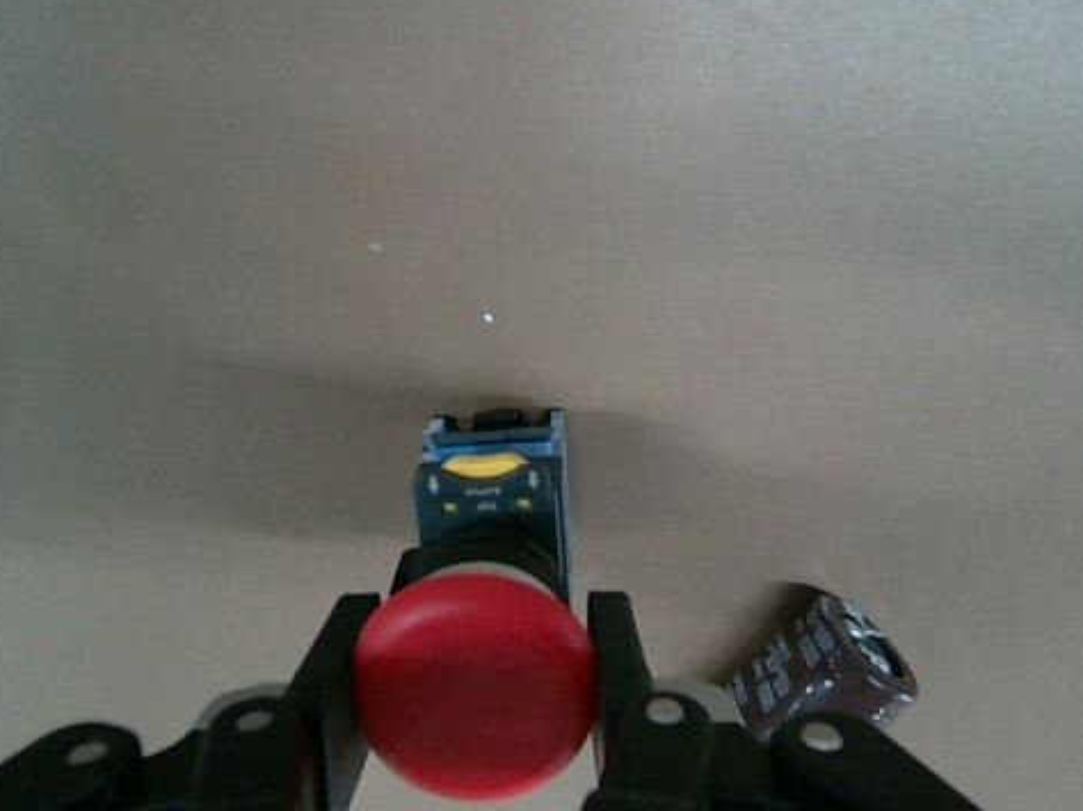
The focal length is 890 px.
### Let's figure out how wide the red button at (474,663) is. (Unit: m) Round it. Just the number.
0.04

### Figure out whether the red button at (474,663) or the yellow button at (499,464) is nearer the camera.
red button

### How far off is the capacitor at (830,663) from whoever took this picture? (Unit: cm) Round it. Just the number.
20

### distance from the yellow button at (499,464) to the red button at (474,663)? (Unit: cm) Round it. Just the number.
4

